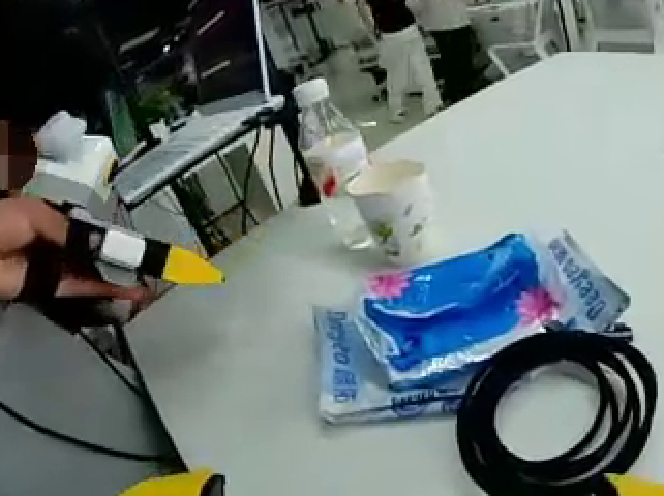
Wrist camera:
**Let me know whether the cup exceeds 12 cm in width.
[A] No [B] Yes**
[A] No

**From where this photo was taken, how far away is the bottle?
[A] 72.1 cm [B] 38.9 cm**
[B] 38.9 cm

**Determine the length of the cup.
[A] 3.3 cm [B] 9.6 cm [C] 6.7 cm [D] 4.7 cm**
[B] 9.6 cm

